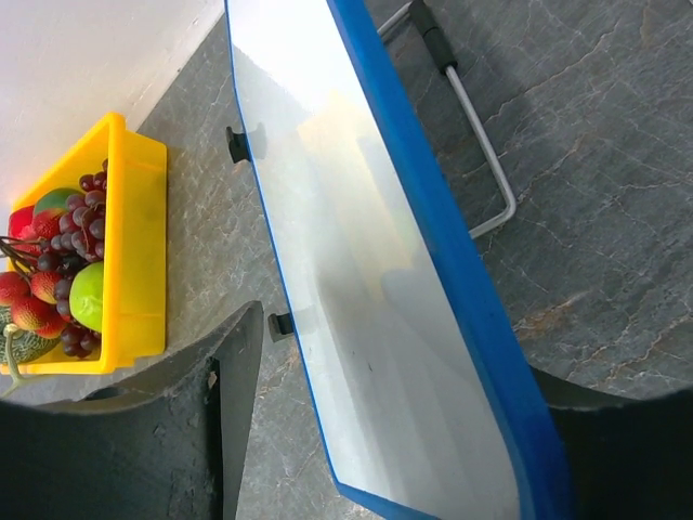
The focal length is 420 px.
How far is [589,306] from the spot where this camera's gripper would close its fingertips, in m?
0.11

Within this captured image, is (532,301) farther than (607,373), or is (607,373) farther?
(532,301)

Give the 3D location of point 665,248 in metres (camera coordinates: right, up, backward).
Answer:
(0.128, 0.005, -0.167)

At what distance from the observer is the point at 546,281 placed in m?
0.20

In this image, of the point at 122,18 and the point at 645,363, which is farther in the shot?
the point at 122,18

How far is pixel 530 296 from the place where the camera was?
0.20 metres

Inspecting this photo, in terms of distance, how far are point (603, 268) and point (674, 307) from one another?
0.03 m

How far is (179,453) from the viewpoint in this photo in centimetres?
7.1

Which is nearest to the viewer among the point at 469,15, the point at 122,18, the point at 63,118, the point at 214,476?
the point at 214,476

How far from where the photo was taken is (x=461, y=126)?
23.1cm

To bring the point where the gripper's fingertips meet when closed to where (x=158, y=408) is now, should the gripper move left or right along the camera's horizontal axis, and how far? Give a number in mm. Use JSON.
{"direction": "left", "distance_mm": 27}

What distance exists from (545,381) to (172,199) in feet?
1.39

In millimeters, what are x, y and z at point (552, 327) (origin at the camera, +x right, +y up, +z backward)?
(95, -30, -191)

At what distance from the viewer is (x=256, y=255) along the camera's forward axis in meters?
0.34

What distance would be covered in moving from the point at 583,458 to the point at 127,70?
537 millimetres

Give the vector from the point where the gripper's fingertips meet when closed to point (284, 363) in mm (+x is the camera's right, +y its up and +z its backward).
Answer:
(-41, -55, -154)

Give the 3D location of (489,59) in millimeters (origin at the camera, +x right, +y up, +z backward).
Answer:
(78, 107, -224)

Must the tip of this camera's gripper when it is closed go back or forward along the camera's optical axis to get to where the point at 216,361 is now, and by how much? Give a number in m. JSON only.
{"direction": "back", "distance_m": 0.056}

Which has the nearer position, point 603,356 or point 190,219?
point 603,356

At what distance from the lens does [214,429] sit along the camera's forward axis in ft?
0.30

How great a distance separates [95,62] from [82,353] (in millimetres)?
324

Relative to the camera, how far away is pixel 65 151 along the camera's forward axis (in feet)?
1.76

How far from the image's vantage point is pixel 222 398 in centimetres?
9.6

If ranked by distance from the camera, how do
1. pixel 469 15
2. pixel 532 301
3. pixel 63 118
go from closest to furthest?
pixel 532 301, pixel 469 15, pixel 63 118

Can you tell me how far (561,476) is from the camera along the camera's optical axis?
5.7cm

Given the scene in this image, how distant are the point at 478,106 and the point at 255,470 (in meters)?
0.29

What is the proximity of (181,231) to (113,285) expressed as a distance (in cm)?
8.1
